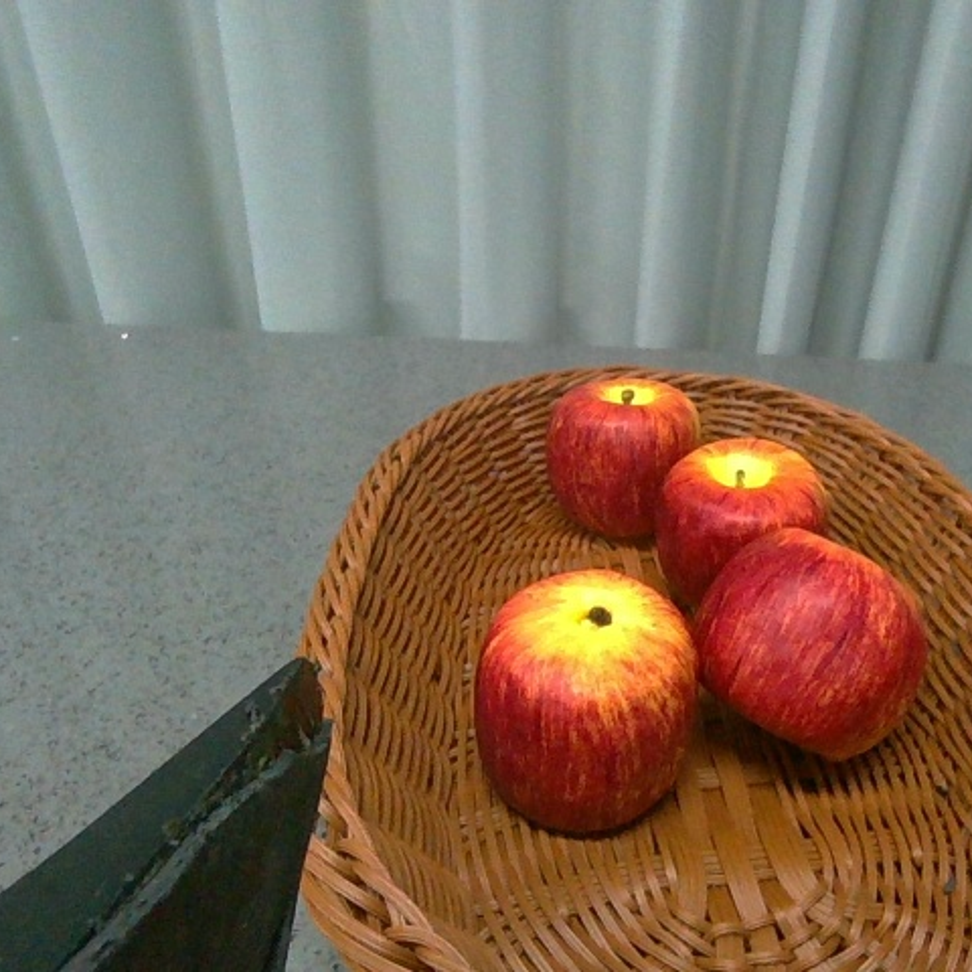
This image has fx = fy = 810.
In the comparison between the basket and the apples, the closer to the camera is the apples.
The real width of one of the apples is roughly 0.064 m.
